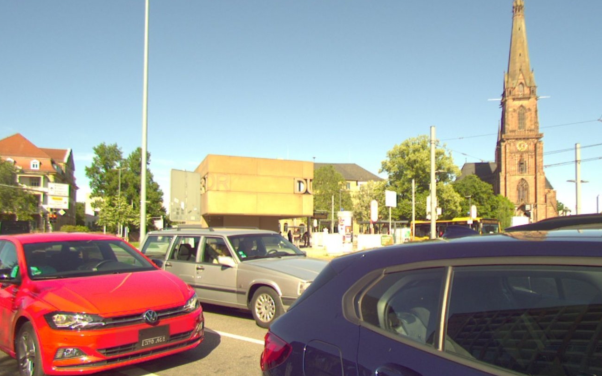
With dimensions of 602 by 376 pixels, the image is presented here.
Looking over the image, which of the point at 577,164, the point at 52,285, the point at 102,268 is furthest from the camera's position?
the point at 577,164

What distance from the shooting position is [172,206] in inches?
586

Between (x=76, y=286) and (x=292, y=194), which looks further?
(x=292, y=194)

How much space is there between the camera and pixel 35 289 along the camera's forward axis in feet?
15.1

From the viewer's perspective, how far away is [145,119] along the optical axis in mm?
16965

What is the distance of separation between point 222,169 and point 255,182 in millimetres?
2884

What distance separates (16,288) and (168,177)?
33.1 feet

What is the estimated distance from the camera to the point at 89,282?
4843mm

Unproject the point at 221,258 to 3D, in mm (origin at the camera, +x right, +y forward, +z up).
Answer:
(-1386, 8205, -1209)

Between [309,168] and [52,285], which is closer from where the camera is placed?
[52,285]

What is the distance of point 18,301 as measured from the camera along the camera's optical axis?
15.6ft

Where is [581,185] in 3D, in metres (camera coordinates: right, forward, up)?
(18.12, 28.99, 0.15)

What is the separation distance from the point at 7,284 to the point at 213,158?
111 ft

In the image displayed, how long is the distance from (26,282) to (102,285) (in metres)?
0.72

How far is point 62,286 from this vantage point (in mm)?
4626

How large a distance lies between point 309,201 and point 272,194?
11.0 feet

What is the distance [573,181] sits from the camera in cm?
2886

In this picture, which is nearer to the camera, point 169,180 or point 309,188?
point 169,180

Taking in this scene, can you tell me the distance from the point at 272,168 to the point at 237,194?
3.69m

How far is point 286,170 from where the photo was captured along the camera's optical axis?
1593 inches

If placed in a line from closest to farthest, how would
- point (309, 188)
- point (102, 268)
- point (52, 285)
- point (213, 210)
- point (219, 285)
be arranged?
1. point (52, 285)
2. point (102, 268)
3. point (219, 285)
4. point (213, 210)
5. point (309, 188)

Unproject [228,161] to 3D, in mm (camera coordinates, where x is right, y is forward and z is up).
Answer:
(-5911, 38886, 2073)

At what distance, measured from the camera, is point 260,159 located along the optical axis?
131ft
